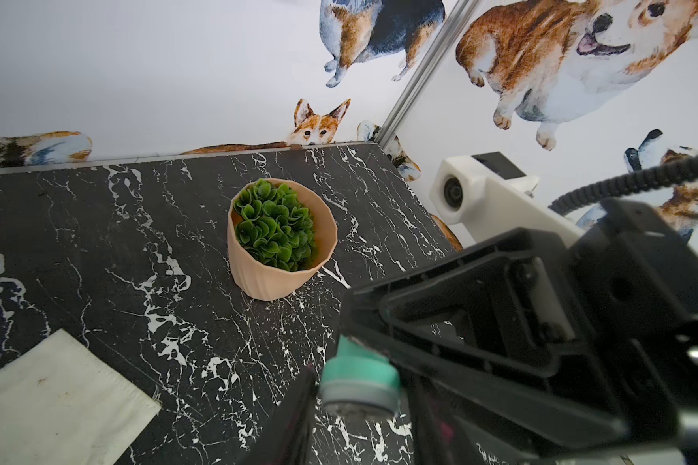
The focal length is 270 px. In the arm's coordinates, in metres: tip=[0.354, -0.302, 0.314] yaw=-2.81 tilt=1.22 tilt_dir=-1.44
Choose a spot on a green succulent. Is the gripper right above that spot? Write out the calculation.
Green succulent: pixel (274, 232)
Spot straight below the gripper: (365, 381)
Offset right in the picture ≈ -0.030 m
Offset up in the picture ≈ 0.181 m
Picture right, in the arm's axes = (cos(yaw), sin(yaw)) = (cos(-2.81), sin(-2.81)) = (-0.946, -0.326)
Picture up, in the arm's axes = (-sin(yaw), cos(yaw)) = (0.326, -0.946)
Move = offset right × picture right + offset up × picture up = -0.030 × (-0.946, -0.326) + 0.181 × (0.326, -0.946) = (0.087, -0.161) m
Target = tip + move = (0.354, -0.302) + (0.087, -0.161) = (0.441, -0.463) m
Distance to move = √(0.087² + (-0.161)²) = 0.183 m
Lined up (within 0.02 m)? 0.183 ≥ 0.02, so no
